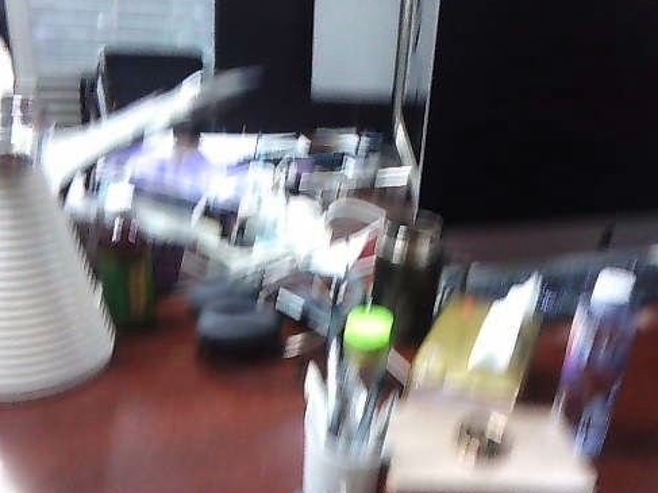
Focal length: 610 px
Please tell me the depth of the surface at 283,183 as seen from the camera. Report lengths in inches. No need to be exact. 47 in
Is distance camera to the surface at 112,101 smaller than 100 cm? no
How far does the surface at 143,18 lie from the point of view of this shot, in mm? 2867 mm
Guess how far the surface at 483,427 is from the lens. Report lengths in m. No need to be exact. 0.47 m
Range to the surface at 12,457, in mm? 558 mm
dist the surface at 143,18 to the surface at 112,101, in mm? 458 mm
